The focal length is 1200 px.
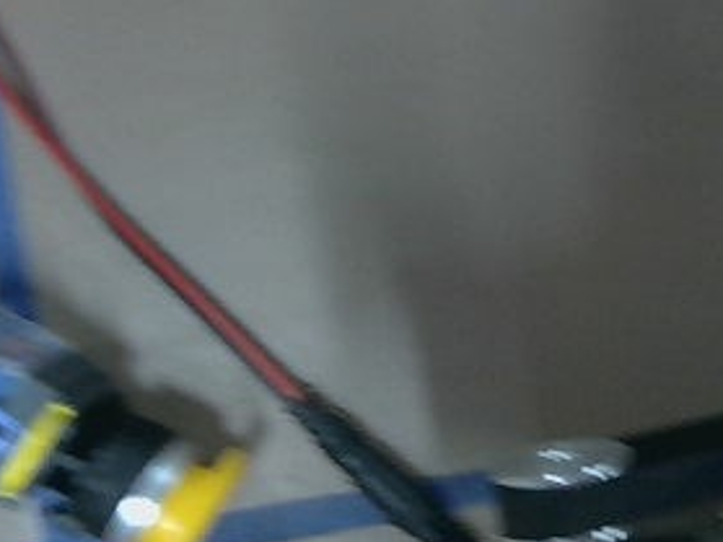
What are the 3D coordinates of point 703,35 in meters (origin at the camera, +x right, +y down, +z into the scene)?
(0.086, -0.059, 0.299)

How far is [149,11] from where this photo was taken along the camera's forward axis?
0.31 m

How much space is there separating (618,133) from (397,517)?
0.11 m

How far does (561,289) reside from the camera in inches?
12.00

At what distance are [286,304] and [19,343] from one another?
6.7 centimetres

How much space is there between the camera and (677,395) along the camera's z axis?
30.4 centimetres

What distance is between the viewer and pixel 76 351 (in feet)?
1.03

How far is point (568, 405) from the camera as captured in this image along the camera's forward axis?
306 mm

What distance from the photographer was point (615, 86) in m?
0.30

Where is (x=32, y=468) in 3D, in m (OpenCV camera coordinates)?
(-0.080, 0.048, 0.299)

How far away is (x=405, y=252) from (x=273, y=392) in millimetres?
50

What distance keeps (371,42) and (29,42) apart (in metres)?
0.09

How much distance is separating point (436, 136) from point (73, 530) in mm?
139

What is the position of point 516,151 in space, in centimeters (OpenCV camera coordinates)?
(3.9, -3.0, 30.4)

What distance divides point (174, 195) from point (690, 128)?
0.13m

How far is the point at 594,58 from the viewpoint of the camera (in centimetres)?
30.1

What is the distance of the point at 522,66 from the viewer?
0.993 ft

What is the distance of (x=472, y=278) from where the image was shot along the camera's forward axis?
30.6cm
